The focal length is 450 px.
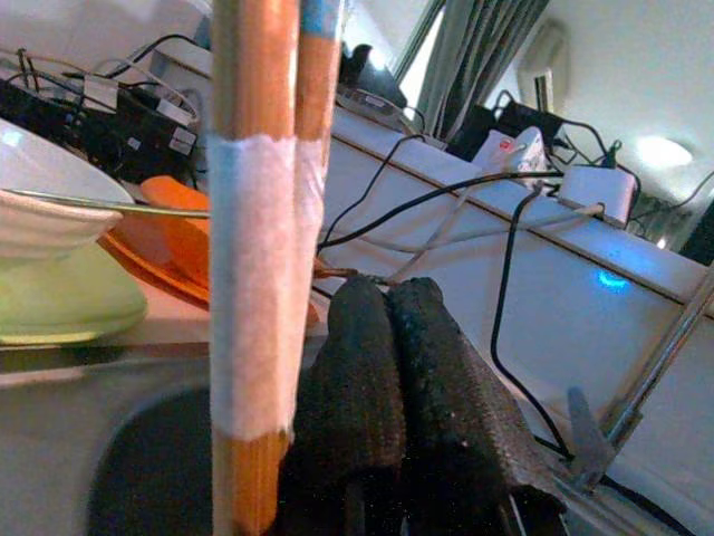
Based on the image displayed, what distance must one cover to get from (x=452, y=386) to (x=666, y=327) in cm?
46.2

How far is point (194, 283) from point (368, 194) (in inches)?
10.60

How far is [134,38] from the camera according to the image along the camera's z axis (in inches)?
30.07

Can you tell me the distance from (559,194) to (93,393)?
0.437m

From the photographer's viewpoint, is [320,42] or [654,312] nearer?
[320,42]

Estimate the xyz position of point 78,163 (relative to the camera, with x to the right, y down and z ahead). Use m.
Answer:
(-0.175, -0.063, 0.282)

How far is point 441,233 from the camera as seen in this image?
20.62 inches

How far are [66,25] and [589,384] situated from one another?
0.871 m

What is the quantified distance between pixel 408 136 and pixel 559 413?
0.355m

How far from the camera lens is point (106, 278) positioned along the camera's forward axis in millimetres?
272

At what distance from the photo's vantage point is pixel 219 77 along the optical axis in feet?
0.148

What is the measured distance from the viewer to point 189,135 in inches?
26.99

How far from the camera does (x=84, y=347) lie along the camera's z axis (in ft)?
0.741

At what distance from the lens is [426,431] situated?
0.060 m

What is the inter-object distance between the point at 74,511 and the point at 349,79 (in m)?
0.636

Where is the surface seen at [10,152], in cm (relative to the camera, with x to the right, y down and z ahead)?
(-20.6, -6.7, 26.8)

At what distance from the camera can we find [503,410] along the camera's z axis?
6.3 cm

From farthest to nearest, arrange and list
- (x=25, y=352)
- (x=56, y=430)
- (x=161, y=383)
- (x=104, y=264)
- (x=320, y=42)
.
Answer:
(x=104, y=264) → (x=161, y=383) → (x=25, y=352) → (x=56, y=430) → (x=320, y=42)

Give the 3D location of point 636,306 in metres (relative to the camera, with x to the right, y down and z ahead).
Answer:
(0.277, 0.042, 0.435)

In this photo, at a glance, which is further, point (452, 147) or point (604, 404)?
point (452, 147)

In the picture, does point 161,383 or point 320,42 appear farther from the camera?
point 161,383

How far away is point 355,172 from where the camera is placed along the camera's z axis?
1.932 feet

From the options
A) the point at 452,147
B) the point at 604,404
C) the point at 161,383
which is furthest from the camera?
the point at 452,147
